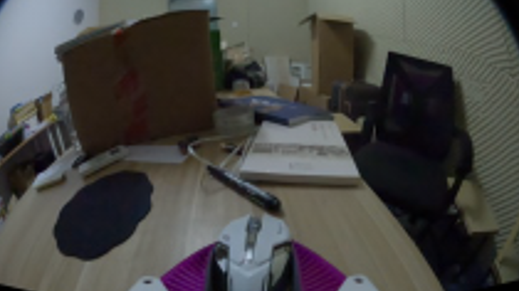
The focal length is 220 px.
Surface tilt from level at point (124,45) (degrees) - 89°
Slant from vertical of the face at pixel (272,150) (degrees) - 88°
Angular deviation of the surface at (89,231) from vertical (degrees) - 89°
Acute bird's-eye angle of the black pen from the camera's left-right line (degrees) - 43°
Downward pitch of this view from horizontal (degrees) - 25°
